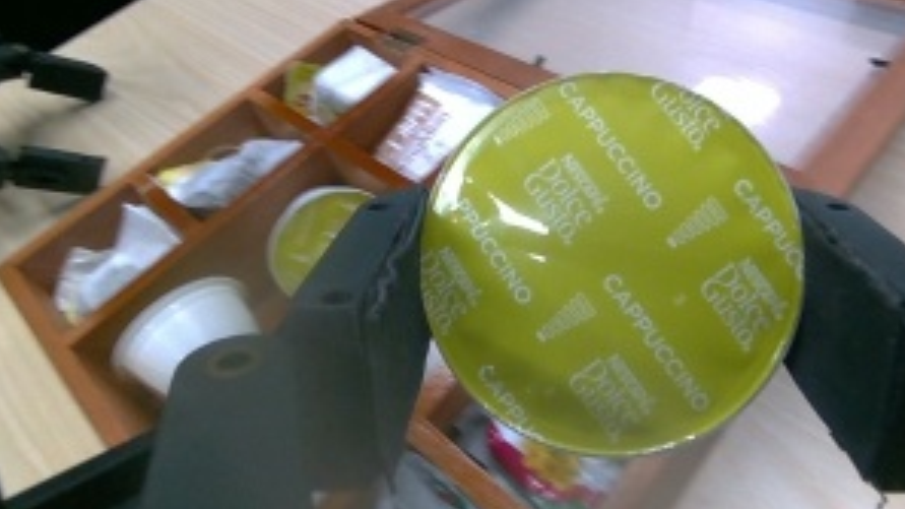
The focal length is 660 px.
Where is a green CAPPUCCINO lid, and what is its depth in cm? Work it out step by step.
Location: (610, 236)
Opposite edges: (422, 265), (799, 265)
Span in pixels = 799 - 422 = 377 px
Actual span ≈ 4.9 cm
Depth = focal length * actual span / span in pixels = 660 * 4.9 / 377 = 8.6 cm
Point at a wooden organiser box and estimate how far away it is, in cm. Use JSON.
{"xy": [397, 32], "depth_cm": 34.3}
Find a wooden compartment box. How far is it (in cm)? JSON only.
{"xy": [815, 44], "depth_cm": 33.3}
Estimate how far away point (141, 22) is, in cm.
50.5
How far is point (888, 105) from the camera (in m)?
0.264
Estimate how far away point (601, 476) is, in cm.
18.3
